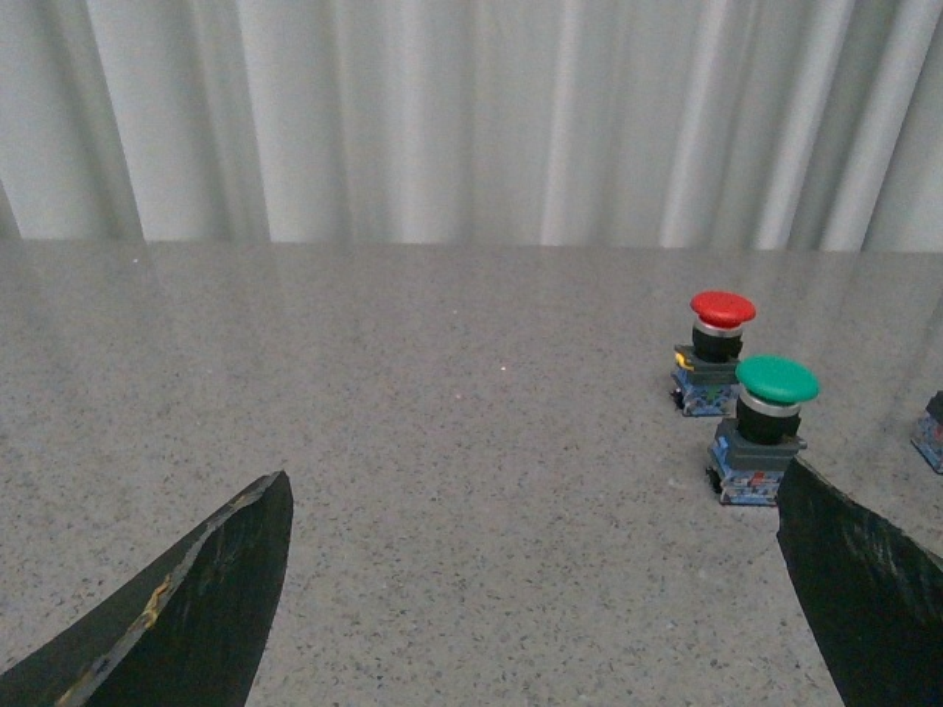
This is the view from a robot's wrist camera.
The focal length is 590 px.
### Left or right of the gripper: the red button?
right

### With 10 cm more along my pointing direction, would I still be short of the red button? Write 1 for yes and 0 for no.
1

